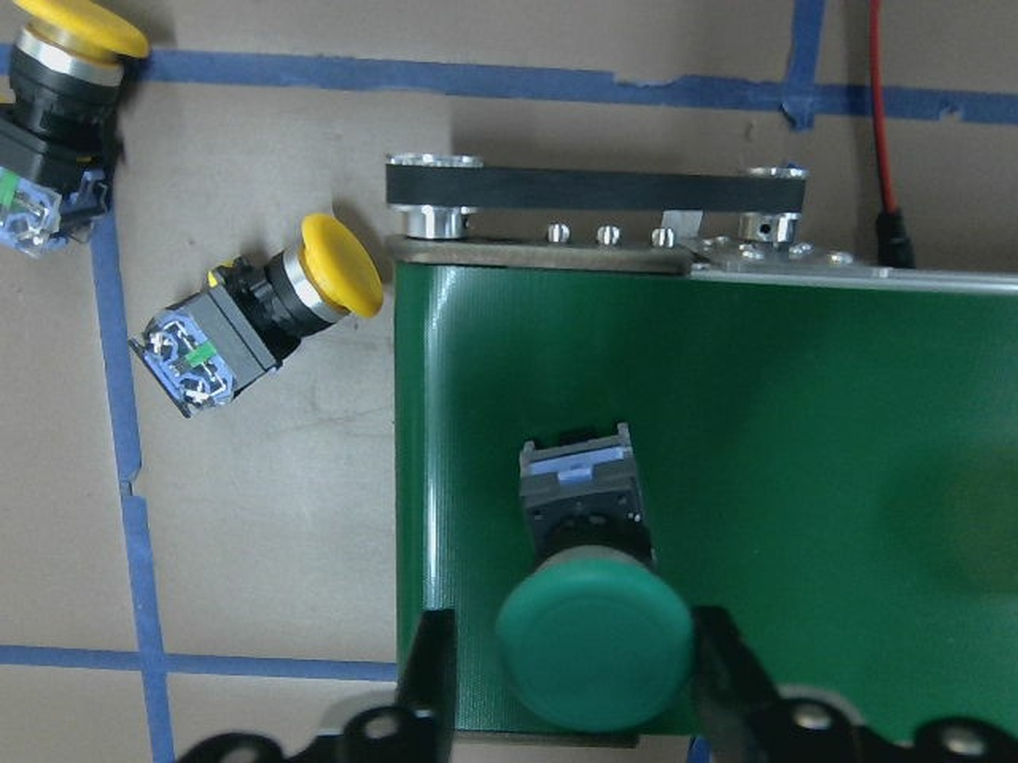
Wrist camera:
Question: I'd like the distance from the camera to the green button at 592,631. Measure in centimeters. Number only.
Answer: 14

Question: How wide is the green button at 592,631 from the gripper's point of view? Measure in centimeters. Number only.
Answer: 4

